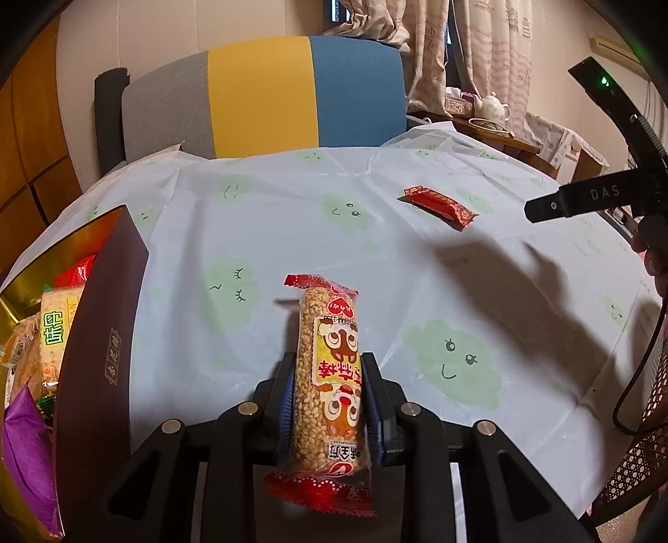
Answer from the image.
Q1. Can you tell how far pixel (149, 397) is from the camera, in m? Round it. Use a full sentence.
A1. Seen from the camera, pixel (149, 397) lies at a depth of 0.11 m.

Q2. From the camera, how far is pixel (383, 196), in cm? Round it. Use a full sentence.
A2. The z-distance from the camera to pixel (383, 196) is 26 cm.

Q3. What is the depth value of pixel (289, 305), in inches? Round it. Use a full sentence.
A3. The estimated depth of pixel (289, 305) from the camera is 6 in.

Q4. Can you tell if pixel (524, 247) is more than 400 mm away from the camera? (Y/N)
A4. N.

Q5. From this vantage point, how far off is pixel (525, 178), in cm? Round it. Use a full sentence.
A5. The z-distance from the camera to pixel (525, 178) is 40 cm.

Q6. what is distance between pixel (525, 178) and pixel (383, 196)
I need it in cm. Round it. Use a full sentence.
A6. In the real scene, pixel (525, 178) and pixel (383, 196) are separated by 42 cm, point to point.

